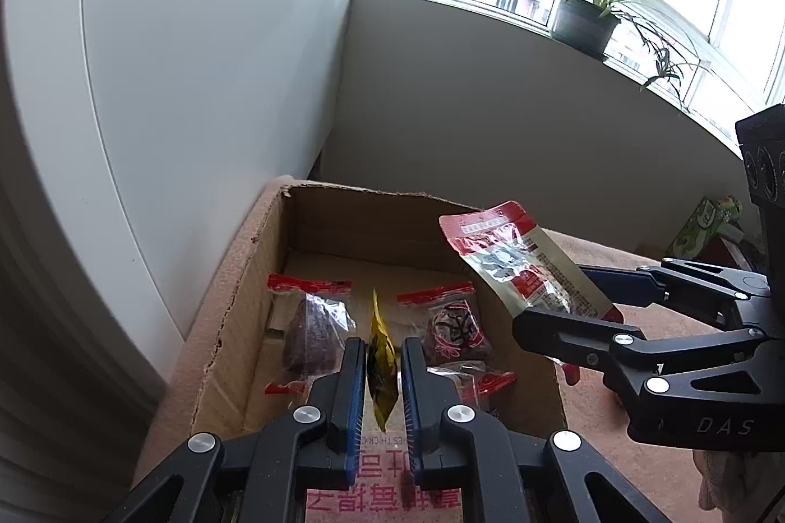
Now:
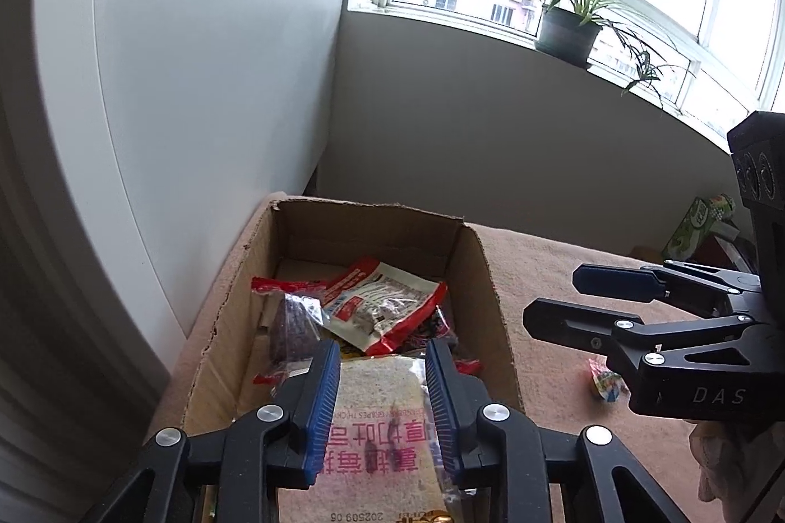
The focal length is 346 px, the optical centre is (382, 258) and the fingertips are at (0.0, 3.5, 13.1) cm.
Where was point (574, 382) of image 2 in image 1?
[600, 389]
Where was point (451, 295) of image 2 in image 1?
[478, 297]
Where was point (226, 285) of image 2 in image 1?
[231, 280]
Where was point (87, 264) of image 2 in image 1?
[64, 267]
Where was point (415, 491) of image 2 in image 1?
out of view
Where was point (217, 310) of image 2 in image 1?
[223, 310]
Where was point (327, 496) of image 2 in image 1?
out of view
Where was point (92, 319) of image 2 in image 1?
[76, 321]
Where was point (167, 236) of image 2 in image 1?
[160, 228]
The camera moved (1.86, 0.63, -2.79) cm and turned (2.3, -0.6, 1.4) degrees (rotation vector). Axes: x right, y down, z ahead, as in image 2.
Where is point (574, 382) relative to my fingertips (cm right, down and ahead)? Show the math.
Match in image 1: (600, 389)
Lens distortion: too large to triangulate
Depth ≈ 24.5 cm
Right of the camera ≈ 16.1 cm
Down from the camera ≈ 10.4 cm
Offset = (right, down, depth) - fingertips = (16.1, 10.4, 24.5) - (0.0, 3.5, 13.1) = (16.1, 6.9, 11.4) cm
Between the fingers? no
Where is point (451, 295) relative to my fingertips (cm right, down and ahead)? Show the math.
Match in image 1: (478, 297)
Lens distortion: small
Corrected for the turn = (478, 297) rotated by (-2.3, 0.6, -1.4) degrees = (484, 309)
Parallax in x = 484 - 451 = 33 px
Pixels from centre = 484 - 382 = 102 px
Depth = (focal length · move right - pixels from centre · move ahead) / parallax = (346 · 1.86 - 102 · (-2.79)) / 33 = (643.56 - (-284.58)) / 33 = 928.14 / 33 = 28.1 cm
Right of the camera = (x - centre x) · depth / focal length = (451 - 382) · 28.1 / 346 = 5.6 cm
Down from the camera = (y - centre y) · depth / focal length = (295 - 258) · 28.1 / 346 = 3.0 cm
Offset = (right, down, depth) - fingertips = (5.6, 3.0, 28.1) - (0.0, 3.5, 13.1) = (5.6, -0.5, 15.0) cm
Between the fingers? no
